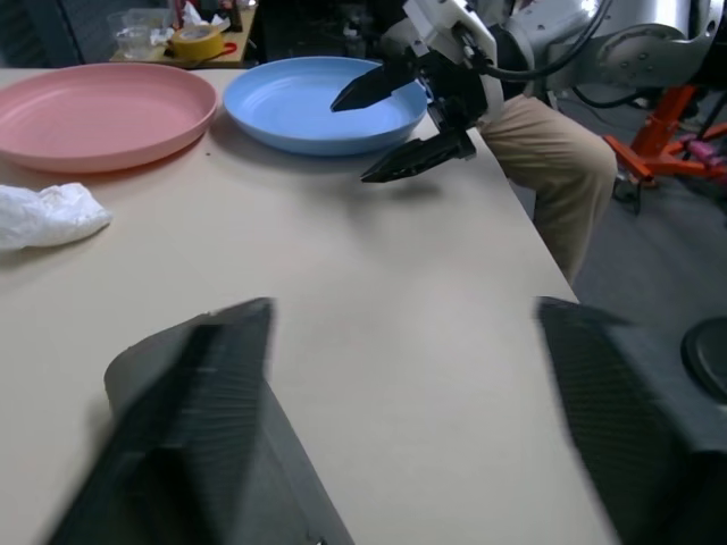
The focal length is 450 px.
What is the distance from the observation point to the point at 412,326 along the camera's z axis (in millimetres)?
257

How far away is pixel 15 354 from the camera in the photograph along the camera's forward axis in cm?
23.0

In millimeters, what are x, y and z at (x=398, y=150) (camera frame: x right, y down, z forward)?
(25, -92, 336)

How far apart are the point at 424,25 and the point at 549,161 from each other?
80.7cm

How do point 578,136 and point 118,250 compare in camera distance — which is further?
point 578,136

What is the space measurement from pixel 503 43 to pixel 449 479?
0.288 m

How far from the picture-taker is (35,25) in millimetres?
854

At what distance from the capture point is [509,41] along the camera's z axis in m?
0.315

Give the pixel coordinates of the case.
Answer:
[160,362]

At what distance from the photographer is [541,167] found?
100.6 cm

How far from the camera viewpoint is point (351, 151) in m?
0.382

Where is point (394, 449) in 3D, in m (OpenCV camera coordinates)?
(0.014, 0.081, 0.204)

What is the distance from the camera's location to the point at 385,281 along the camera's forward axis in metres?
0.282

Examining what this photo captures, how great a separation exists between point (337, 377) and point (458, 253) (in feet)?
0.423

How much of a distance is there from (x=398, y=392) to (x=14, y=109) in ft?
1.446

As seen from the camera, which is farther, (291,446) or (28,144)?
(28,144)

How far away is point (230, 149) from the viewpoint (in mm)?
392

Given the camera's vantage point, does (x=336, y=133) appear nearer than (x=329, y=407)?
No
